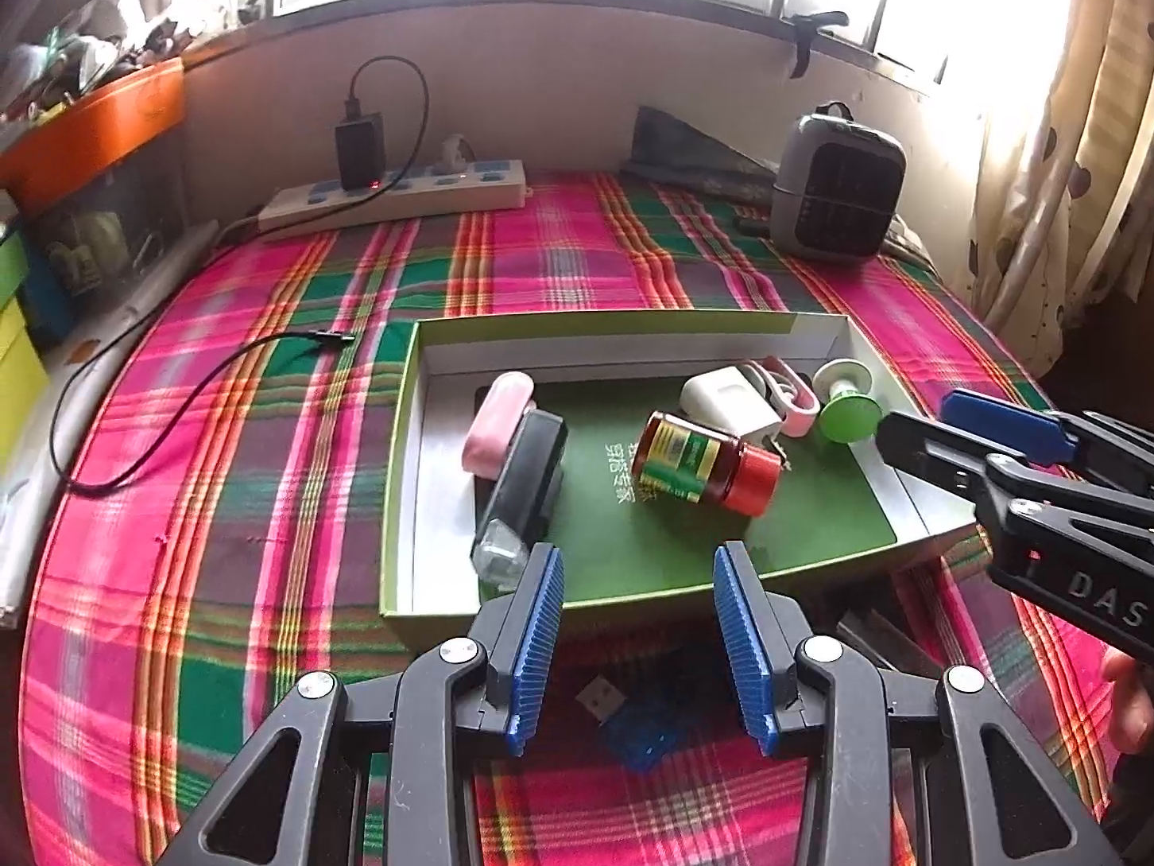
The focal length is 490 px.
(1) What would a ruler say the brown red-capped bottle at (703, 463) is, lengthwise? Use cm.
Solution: My estimate is 5.7 centimeters.
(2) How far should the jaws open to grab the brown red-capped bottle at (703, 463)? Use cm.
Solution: That'd be about 3.1 centimeters.
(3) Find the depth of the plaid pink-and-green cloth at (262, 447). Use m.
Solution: Close to 0.192 meters.
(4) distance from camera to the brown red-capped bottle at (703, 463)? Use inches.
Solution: About 7.4 inches from the camera.
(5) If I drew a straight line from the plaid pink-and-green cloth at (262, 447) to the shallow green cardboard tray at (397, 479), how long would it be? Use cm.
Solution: It comes to 10.5 centimeters.
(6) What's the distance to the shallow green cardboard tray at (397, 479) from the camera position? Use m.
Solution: The depth is 0.162 meters.
